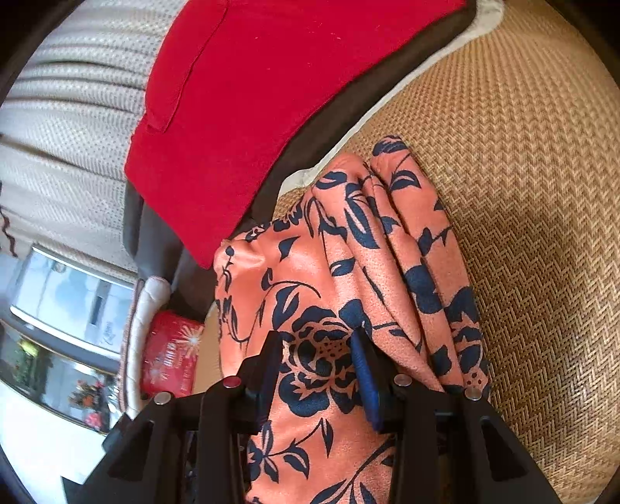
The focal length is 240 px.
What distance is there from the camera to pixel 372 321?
0.348 ft

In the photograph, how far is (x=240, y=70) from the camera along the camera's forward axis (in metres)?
0.301

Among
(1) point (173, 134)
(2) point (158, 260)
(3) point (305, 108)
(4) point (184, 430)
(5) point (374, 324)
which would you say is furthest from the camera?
(2) point (158, 260)

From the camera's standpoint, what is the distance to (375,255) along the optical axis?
0.115 metres

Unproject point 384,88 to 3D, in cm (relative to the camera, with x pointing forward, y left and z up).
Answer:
(26.3, -10.6, 26.2)

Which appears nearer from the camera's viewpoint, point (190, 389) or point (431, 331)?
point (431, 331)

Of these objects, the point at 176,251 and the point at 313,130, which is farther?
the point at 176,251

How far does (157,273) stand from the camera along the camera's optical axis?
30.10 inches

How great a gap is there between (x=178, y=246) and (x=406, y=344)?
2.279ft

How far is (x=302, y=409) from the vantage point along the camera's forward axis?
0.335 feet

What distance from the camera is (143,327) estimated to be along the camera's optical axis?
57.4cm

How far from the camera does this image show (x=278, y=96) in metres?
0.318

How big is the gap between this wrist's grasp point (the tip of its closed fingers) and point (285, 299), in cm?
2.8

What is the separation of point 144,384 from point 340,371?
719 millimetres

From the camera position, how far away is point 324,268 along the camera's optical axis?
0.137 m

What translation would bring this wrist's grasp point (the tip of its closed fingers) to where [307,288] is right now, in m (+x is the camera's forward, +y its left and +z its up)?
(0.010, 0.004, 0.024)

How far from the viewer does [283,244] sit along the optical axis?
0.540ft

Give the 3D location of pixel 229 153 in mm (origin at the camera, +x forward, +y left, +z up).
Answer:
(406, 162, 224)

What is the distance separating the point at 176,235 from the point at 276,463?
0.658 m

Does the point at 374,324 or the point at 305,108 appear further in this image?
the point at 305,108

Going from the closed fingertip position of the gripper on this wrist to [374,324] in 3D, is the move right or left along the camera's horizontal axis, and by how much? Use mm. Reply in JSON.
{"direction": "right", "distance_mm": 28}

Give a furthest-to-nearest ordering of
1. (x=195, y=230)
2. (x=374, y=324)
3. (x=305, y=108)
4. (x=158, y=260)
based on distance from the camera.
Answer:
(x=158, y=260) > (x=195, y=230) > (x=305, y=108) > (x=374, y=324)

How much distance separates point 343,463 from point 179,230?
645 millimetres

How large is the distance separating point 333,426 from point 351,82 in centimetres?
40.0

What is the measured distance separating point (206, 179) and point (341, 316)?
46.8cm

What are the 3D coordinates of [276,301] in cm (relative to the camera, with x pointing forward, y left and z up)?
(14.6, 2.2, -2.0)

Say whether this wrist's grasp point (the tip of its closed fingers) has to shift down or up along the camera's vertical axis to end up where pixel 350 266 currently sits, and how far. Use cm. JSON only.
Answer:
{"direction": "up", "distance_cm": 3.7}
